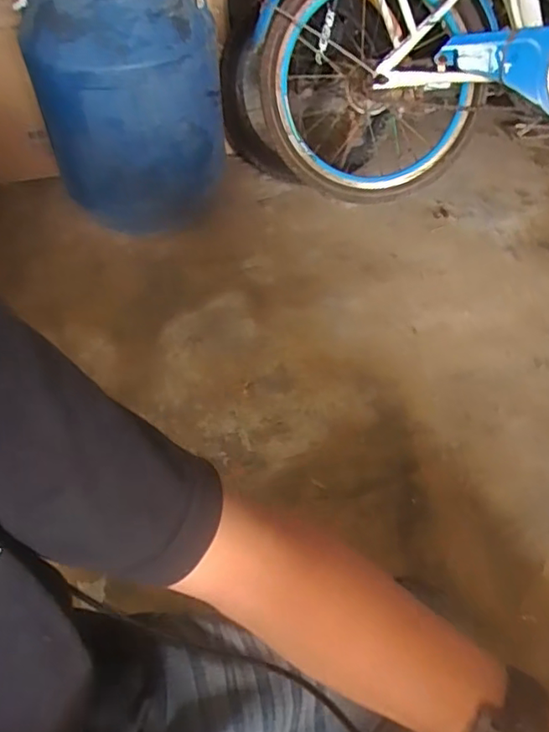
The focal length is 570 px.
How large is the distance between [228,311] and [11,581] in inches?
38.41

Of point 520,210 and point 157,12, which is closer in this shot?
point 157,12

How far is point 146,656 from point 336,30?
1.39 meters

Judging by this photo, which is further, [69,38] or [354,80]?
[354,80]

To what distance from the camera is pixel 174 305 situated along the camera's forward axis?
126.8 cm

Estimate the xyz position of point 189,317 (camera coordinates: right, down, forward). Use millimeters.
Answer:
(-182, -103, 1215)

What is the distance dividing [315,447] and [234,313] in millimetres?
363

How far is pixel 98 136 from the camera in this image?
115.3cm

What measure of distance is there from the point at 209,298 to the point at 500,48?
2.704 feet

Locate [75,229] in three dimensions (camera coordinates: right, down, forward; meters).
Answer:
(-0.514, -0.355, 1.480)

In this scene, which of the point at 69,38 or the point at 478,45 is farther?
the point at 478,45

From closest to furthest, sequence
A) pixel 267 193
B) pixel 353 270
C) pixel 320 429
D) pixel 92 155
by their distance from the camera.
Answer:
pixel 320 429 → pixel 92 155 → pixel 353 270 → pixel 267 193

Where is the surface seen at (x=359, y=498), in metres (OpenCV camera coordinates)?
(0.141, 0.221, 0.948)

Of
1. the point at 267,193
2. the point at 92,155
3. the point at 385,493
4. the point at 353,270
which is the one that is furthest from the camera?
the point at 267,193

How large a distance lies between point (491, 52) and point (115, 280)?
38.79 inches

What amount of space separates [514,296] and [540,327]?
0.11 m

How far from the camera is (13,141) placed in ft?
4.92

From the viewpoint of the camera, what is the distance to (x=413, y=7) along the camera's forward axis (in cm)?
131.6

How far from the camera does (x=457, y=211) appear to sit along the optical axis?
4.806ft

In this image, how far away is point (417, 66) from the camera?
1.24 m

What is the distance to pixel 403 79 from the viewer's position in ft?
4.00

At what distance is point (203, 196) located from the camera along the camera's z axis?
1342 mm

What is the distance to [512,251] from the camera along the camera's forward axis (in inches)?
52.96
